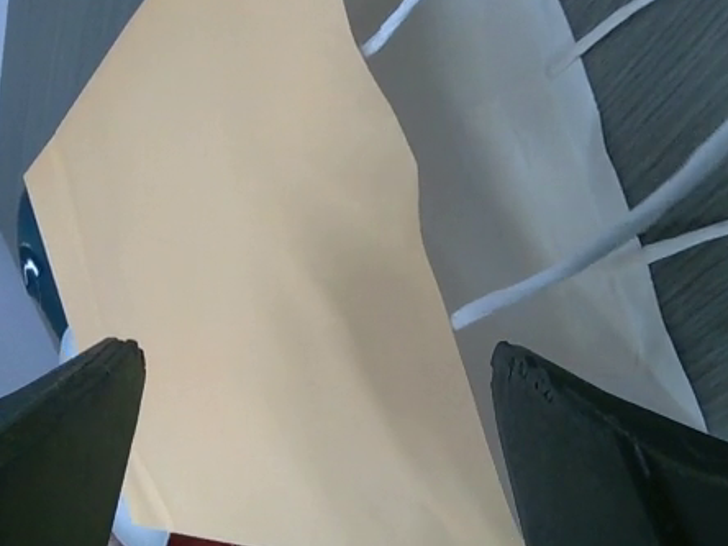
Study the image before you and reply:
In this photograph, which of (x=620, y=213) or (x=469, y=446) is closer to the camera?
(x=469, y=446)

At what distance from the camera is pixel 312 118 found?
17.8 cm

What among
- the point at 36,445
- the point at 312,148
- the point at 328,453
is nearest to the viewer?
the point at 36,445

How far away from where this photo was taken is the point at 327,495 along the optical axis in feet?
0.682

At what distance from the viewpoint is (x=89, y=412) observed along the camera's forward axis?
4.47 inches

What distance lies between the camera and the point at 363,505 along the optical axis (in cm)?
19.7

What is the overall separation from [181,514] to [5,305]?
0.635 m

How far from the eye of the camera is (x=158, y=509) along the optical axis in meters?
0.307

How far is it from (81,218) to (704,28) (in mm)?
267

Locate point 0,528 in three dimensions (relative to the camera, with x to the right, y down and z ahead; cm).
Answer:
(-4.8, 3.4, 8.2)

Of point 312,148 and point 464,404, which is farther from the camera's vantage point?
point 312,148

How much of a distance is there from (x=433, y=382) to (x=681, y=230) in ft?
0.372

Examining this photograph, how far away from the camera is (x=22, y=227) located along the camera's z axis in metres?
0.609

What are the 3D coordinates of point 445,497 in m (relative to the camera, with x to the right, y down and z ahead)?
(0.021, 0.060, 0.171)

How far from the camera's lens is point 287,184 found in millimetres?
191

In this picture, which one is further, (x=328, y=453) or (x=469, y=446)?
(x=328, y=453)

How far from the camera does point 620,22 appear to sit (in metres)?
0.220

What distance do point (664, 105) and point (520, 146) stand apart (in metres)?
0.052

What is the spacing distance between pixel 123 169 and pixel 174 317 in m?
0.065

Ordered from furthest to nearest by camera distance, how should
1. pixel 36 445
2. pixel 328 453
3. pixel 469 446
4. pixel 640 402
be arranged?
pixel 640 402 > pixel 328 453 > pixel 469 446 > pixel 36 445

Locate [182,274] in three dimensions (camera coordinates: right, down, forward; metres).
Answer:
(-0.070, 0.001, 0.245)

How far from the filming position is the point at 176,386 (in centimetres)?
26.5

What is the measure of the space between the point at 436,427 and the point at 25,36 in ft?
2.003
